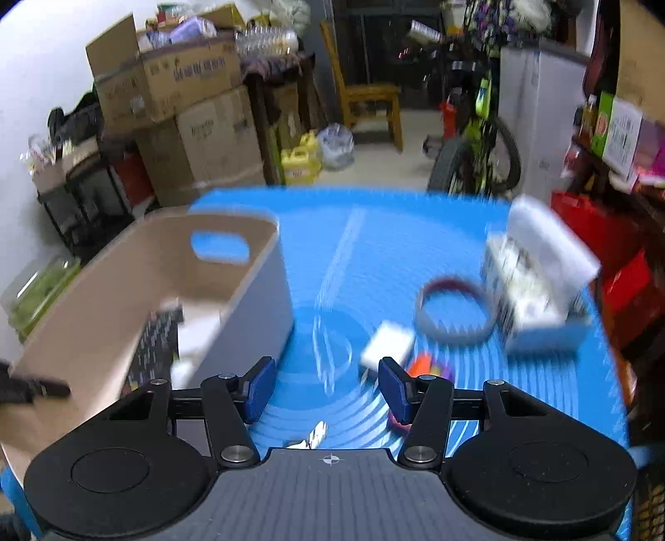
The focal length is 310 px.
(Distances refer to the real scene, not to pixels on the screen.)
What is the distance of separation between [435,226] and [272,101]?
120.1cm

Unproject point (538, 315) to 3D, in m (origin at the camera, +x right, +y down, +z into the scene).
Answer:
(0.186, 0.020, 0.232)

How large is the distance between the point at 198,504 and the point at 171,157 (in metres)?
1.073

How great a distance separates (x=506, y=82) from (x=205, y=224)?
1742mm

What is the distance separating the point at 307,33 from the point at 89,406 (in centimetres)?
201.0

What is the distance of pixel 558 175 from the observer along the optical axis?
1.047 metres

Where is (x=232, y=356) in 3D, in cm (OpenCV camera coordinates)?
(-6.4, 4.1, 19.0)

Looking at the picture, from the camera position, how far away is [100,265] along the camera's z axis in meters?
0.265

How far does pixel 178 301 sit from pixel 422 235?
0.343m

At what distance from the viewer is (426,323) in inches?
11.49

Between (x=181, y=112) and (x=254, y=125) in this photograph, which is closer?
(x=181, y=112)

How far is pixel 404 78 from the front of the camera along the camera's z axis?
2.443 meters

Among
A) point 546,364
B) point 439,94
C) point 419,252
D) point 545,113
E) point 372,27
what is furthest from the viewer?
point 439,94

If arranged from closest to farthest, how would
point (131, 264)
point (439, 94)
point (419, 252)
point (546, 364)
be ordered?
point (546, 364) → point (131, 264) → point (419, 252) → point (439, 94)

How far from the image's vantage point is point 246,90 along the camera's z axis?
3.244ft

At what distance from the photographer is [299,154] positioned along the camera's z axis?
147.1cm

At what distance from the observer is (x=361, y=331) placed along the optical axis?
0.314 meters

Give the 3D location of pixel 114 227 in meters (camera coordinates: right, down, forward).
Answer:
(-0.815, -0.245, 0.942)

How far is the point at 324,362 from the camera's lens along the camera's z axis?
293 mm

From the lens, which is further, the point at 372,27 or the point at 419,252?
the point at 372,27

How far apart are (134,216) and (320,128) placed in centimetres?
137.3

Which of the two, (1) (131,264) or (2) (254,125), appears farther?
(2) (254,125)

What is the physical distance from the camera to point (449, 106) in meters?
1.712
